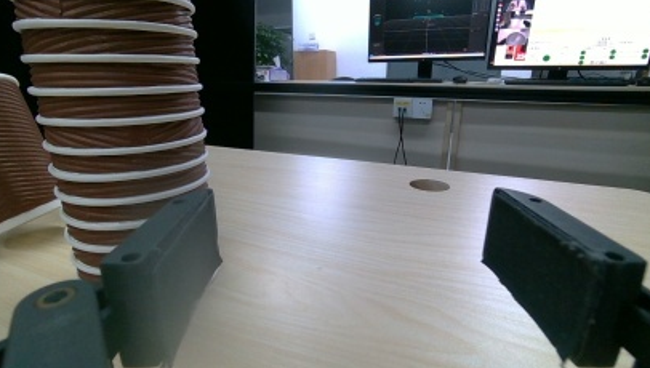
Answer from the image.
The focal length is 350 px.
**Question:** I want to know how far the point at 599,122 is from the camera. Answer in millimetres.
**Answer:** I'd estimate 1264 millimetres.

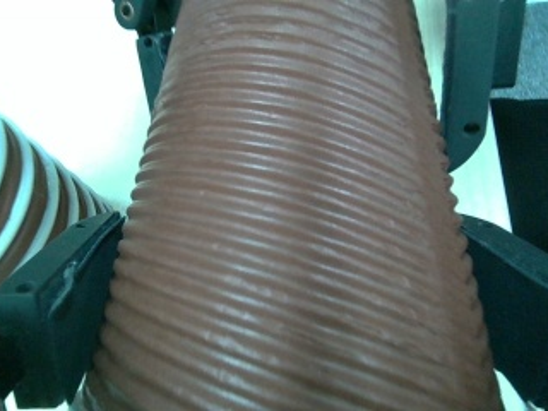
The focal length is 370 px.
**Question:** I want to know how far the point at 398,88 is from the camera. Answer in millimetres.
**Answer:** I'd estimate 63 millimetres.

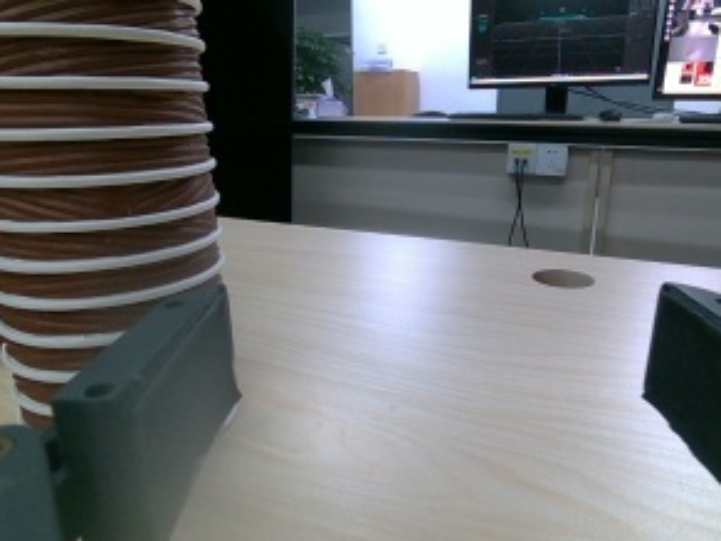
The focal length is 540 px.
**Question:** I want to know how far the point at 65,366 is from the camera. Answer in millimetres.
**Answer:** I'd estimate 194 millimetres.

